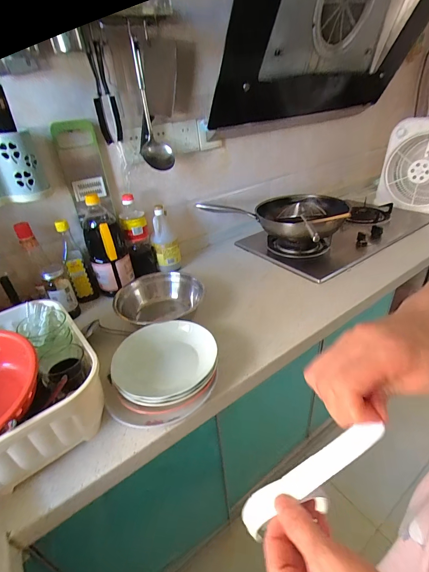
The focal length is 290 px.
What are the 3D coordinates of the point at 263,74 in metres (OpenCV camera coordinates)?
(0.138, -0.597, 0.833)

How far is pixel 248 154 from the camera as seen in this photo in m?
1.116

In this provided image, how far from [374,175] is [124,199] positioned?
56.77 inches

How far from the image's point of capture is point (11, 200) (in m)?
0.675

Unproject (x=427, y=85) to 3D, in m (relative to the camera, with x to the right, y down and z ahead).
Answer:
(1.070, -1.008, 1.476)

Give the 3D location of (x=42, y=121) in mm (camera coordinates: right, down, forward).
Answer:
(-411, -392, 704)

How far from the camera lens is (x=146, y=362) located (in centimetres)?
56.4

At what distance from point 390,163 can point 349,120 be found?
0.259 metres

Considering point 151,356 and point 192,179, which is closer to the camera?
point 151,356

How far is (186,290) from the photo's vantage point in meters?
0.821

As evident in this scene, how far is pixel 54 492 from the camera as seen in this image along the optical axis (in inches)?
17.29

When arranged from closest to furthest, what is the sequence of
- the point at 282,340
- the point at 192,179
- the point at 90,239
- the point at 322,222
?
the point at 282,340
the point at 90,239
the point at 322,222
the point at 192,179

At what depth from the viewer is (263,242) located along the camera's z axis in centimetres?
105.6

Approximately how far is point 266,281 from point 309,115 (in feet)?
2.227

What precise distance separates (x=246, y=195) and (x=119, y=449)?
0.945 metres

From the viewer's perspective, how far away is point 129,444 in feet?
1.635

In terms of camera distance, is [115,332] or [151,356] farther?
[115,332]

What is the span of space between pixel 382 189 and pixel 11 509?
1.515 metres

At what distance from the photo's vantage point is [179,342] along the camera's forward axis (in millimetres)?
621

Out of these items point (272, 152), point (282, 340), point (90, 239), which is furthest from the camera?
point (272, 152)

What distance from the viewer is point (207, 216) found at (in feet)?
3.398

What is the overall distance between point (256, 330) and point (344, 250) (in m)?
0.507

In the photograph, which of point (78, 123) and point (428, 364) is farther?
point (78, 123)
